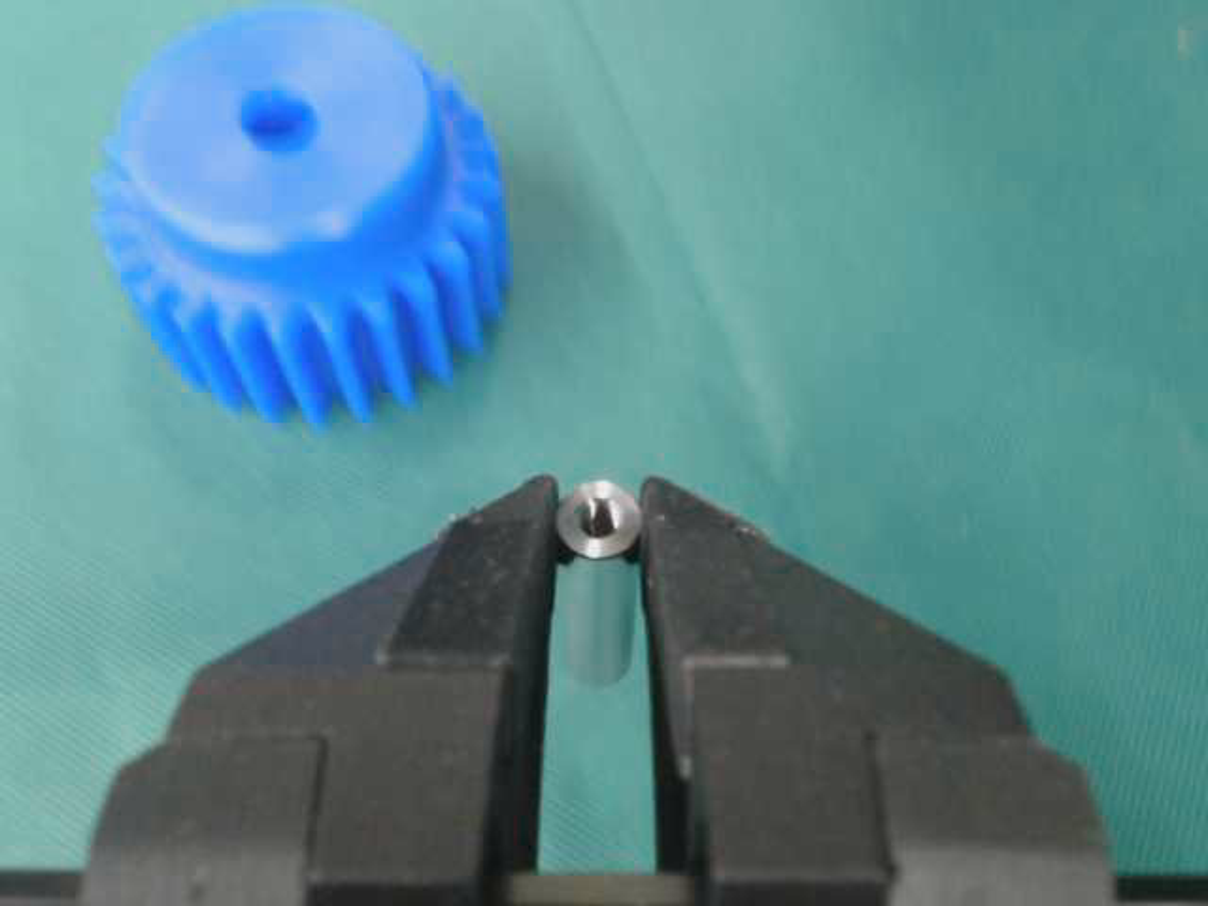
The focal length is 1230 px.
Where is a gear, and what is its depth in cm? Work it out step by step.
Location: (304, 227)
Edge pixels: (127, 289), (490, 138)
Size in pixels = √((490 − 127)² + (289 − 138)²) = 393 px
Real size ≈ 7.6 cm
Depth = focal length × real size / size in pixels = 1230 × 7.6 / 393 = 23.8 cm
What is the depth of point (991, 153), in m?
0.281
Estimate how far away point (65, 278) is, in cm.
26.9
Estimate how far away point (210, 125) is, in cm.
22.9
